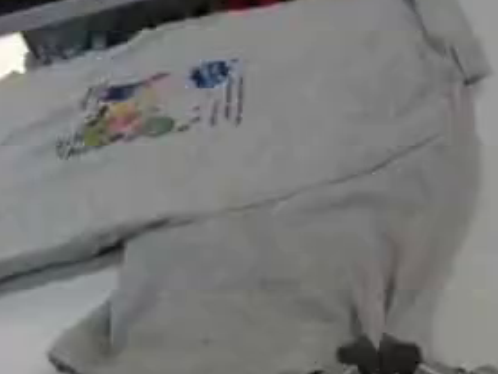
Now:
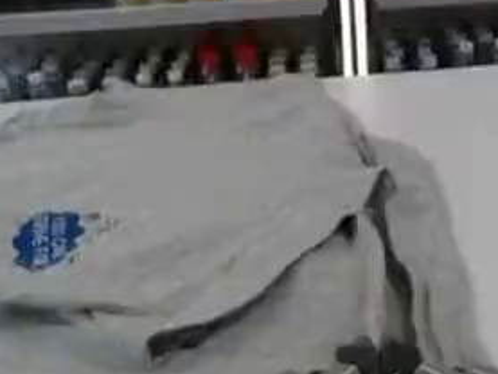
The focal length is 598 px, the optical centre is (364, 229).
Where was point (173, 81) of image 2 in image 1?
hidden
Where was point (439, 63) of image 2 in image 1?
out of view
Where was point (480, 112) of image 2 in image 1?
out of view
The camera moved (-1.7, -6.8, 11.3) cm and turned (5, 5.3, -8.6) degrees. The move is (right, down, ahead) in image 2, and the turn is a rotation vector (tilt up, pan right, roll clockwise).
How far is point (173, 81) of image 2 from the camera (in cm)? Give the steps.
Match in image 1: hidden, so can't triangulate
Depth by eye ≈ 127.0 cm
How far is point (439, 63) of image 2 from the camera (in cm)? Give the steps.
Match in image 1: out of view, so can't triangulate
Depth by eye ≈ 132.9 cm
